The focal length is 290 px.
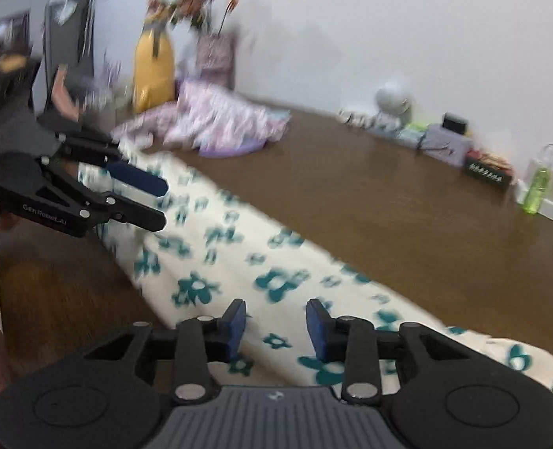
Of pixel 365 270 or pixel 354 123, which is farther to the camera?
pixel 354 123

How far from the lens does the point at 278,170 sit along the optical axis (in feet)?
1.340

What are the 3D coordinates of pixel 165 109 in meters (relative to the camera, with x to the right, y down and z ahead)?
(-0.239, -0.251, 0.577)

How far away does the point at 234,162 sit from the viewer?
42.1cm

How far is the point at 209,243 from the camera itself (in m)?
0.228

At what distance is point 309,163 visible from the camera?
0.435 metres

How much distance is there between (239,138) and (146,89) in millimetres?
444

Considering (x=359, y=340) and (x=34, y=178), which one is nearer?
(x=359, y=340)

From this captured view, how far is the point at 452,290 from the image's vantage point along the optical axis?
0.733 feet

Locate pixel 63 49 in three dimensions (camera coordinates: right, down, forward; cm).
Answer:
(-215.0, -180.3, 202.5)

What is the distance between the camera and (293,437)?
0.042m

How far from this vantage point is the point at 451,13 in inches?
17.23

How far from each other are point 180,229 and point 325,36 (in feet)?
2.368

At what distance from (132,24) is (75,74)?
1.151m

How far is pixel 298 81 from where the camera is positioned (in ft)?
2.672

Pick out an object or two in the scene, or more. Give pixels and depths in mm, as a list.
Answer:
- yellow jug (154, 71): 772 mm
- cream garment (238, 252): 220 mm

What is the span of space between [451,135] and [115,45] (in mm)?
2371

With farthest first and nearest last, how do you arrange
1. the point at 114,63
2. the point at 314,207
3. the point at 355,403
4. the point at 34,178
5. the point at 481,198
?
the point at 114,63 → the point at 481,198 → the point at 314,207 → the point at 34,178 → the point at 355,403
